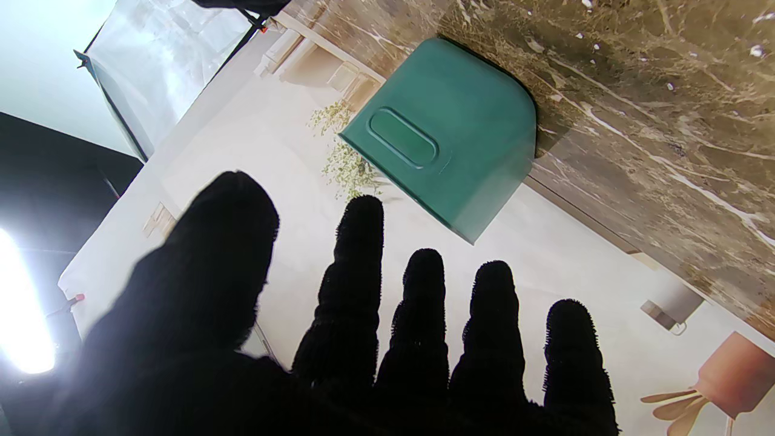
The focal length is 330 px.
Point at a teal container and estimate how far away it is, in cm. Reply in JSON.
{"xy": [442, 129], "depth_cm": 30.5}
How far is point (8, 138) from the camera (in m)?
2.502
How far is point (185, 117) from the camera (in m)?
1.113
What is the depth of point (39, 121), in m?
2.569
